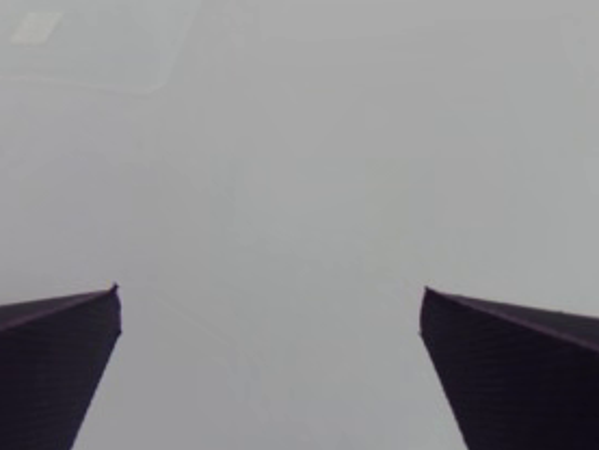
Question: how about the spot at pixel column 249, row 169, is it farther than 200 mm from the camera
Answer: Yes

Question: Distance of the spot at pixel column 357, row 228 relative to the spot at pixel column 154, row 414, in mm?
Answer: Around 144 mm.

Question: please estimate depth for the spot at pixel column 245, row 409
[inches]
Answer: That's 8.8 in.

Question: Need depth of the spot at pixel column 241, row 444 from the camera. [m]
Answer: About 0.217 m from the camera.

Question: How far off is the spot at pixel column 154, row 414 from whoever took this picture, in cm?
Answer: 22.2 cm or so.

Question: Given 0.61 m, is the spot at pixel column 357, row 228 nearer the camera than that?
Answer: Yes

